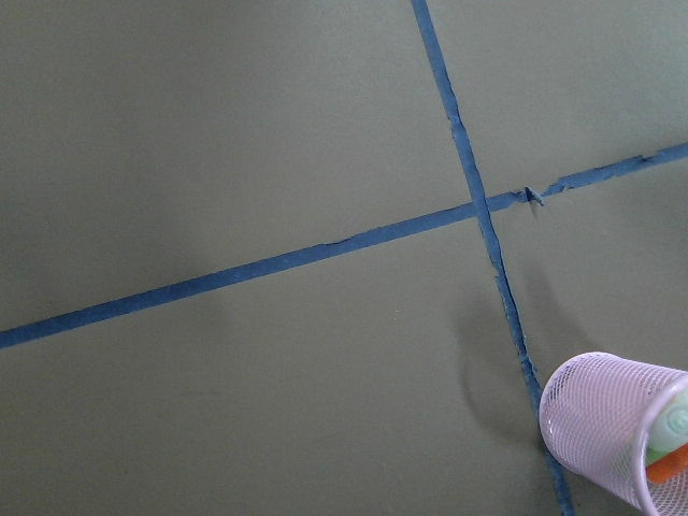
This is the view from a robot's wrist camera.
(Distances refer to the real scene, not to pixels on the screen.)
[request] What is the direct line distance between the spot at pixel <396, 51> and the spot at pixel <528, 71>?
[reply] 0.094 metres
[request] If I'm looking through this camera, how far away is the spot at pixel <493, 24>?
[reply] 0.344 metres
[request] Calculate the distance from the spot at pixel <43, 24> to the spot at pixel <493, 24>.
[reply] 0.292 metres
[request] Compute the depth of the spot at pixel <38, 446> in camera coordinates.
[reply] 0.292 metres
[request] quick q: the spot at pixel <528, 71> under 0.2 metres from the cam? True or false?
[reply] false
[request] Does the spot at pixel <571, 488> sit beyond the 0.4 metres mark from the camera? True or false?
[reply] false
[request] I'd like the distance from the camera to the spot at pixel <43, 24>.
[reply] 0.307 metres
